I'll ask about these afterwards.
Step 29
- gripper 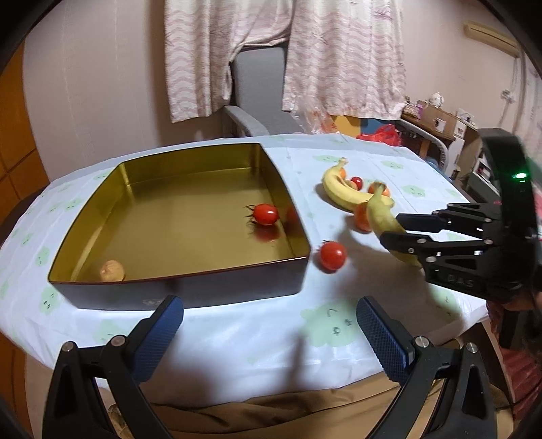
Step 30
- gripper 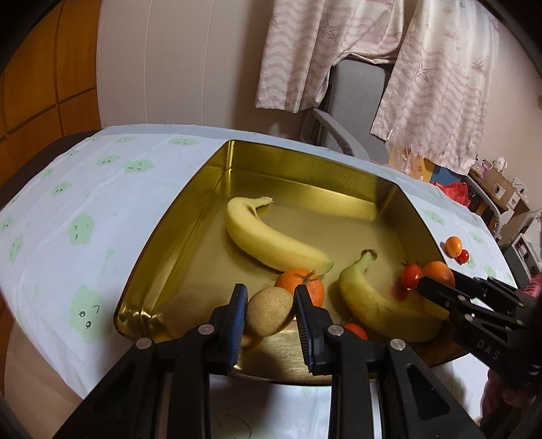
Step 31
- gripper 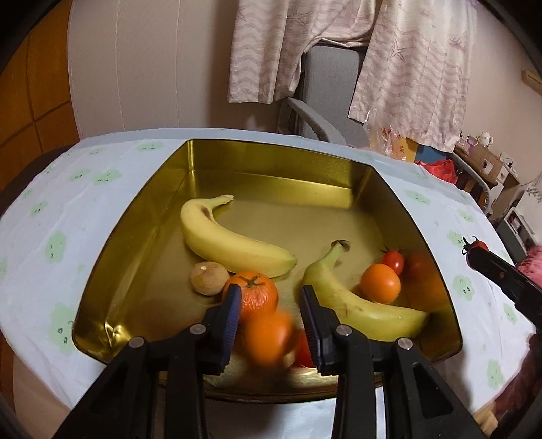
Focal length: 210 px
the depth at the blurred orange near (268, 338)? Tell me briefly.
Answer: Roughly 10 cm from the viewpoint.
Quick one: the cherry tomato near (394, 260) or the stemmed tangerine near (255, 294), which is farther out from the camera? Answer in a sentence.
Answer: The cherry tomato is the farther one.
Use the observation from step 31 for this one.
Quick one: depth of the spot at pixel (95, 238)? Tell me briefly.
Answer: Estimated at 18 cm.
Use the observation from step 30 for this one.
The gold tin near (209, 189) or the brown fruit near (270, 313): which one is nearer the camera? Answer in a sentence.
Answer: The brown fruit sits closer.
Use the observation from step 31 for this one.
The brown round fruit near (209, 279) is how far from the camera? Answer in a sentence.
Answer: The brown round fruit near (209, 279) sits about 14 cm away.
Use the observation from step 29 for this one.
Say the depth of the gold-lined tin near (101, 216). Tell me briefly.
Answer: About 25 cm.
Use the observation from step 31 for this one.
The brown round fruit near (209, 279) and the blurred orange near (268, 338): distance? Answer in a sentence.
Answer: That's roughly 6 cm.
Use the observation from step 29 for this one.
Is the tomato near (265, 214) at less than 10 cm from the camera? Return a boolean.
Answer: False
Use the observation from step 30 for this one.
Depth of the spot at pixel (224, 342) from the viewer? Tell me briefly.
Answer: Roughly 7 cm.
